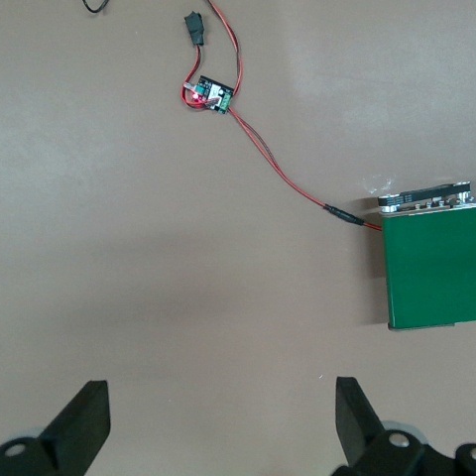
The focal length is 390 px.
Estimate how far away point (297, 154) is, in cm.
53.2
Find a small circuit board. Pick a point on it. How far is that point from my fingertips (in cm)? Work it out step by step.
Where the fingertips would meet: at (224, 387), depth: about 16.4 cm
Small circuit board: at (209, 89), depth: about 51.6 cm
Ahead = object depth - fingertip depth = 51.6 - 16.4 = 35.2 cm
Right of the fingertips: about -4.3 cm
Down from the fingertips: about -26.8 cm
Straight-line distance = sqrt(ahead^2 + right^2 + down^2) = sqrt(35.2^2 + (-4.3)^2 + (-26.8)^2) = 44.4 cm
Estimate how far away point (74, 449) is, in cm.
12.0
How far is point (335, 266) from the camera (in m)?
0.561
